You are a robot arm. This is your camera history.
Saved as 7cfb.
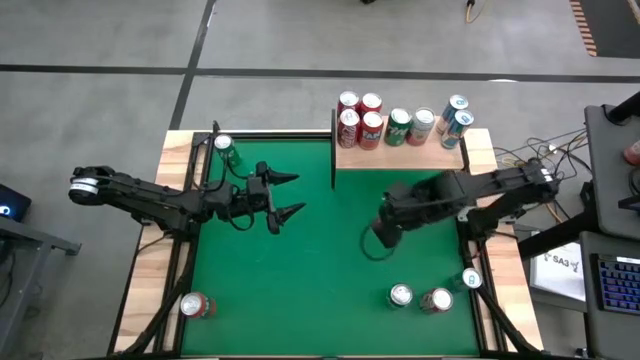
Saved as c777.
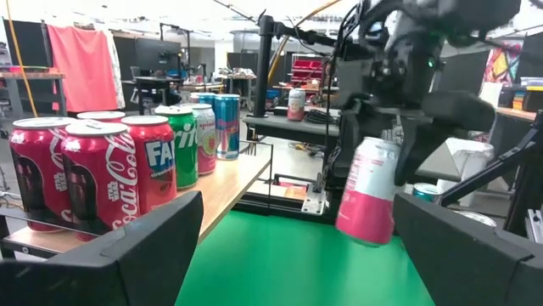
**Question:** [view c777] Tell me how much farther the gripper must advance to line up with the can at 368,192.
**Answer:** 178 millimeters more.

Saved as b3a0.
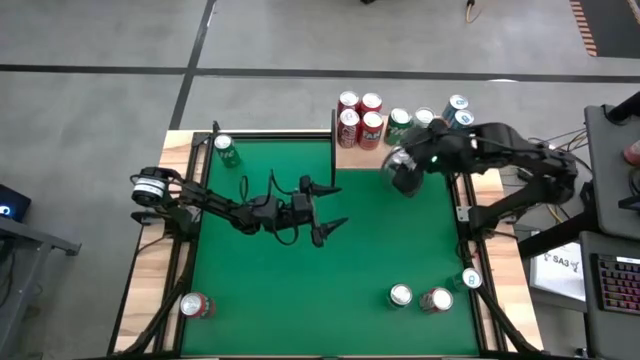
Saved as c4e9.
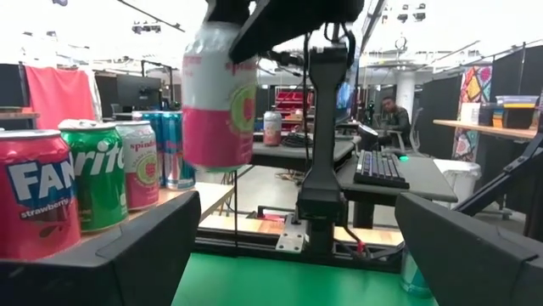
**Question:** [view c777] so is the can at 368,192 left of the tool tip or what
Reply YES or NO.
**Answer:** NO.

